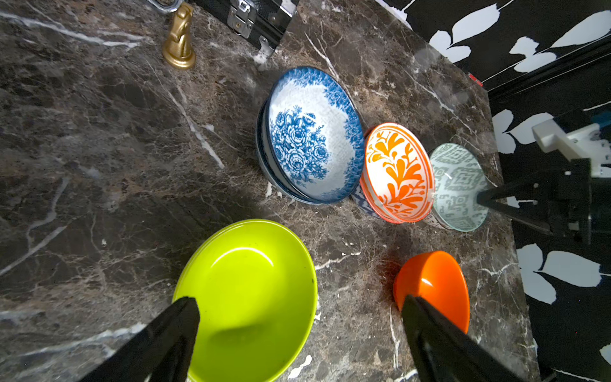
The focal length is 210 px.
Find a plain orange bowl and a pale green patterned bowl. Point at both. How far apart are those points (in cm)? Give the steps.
Plain orange bowl: pixel (429, 277), depth ≈ 31.3 cm
Pale green patterned bowl: pixel (457, 212), depth ≈ 32.0 cm
Gap across the image ≈ 9.9 cm
Depth gap = 32.0 − 31.3 = 0.7 cm
Total distance = √(gap across the image² + depth gap²) = √(9.9² + 0.7²) = 9.9 cm
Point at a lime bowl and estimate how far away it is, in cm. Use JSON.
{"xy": [249, 273], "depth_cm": 20.4}
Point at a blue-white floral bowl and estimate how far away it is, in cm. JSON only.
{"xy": [315, 130], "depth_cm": 24.6}
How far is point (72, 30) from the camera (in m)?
0.18
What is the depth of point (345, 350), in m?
0.25
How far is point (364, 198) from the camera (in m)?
0.24
